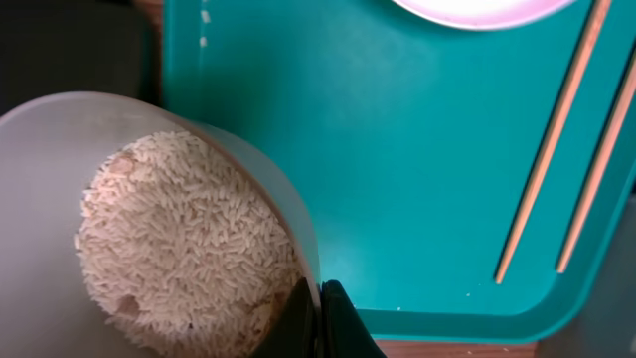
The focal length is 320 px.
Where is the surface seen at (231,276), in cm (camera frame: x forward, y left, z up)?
(11.4, 3.1, -3.4)

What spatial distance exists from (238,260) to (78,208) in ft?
0.198

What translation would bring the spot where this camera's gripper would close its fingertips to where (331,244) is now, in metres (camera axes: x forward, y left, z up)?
(0.129, -0.009, -0.011)

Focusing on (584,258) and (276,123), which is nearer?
(276,123)

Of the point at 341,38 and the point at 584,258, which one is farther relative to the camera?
the point at 584,258

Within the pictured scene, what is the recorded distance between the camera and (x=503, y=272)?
236mm

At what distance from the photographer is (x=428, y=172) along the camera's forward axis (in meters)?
0.215

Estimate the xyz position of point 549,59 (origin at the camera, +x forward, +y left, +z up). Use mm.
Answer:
(200, -143, 76)

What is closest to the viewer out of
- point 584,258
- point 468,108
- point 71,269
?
point 71,269

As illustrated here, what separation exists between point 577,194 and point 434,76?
0.137 m

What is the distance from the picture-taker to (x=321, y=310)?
0.077 metres

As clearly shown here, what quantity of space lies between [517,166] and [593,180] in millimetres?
58

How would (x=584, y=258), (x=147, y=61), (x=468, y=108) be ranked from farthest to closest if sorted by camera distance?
1. (x=584, y=258)
2. (x=468, y=108)
3. (x=147, y=61)

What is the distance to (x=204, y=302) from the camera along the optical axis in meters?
0.114

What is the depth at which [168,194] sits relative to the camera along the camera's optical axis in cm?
11.5

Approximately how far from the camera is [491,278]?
0.792 feet

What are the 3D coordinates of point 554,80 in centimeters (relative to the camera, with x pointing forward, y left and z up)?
(20.3, -14.9, 6.4)

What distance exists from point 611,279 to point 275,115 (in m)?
0.257

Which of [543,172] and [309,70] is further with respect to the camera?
[543,172]

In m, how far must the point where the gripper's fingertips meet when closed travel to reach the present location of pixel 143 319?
0.069

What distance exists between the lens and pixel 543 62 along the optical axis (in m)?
0.200

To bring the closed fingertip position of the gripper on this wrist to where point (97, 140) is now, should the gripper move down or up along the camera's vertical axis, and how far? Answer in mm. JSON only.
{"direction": "up", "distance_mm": 47}

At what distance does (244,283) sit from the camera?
0.374 ft

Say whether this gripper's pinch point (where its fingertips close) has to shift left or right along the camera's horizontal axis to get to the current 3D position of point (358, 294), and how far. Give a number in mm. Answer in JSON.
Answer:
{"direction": "right", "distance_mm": 30}

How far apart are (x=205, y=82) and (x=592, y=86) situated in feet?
0.802

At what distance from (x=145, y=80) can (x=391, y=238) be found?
0.186m

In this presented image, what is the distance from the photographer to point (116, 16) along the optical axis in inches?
7.00
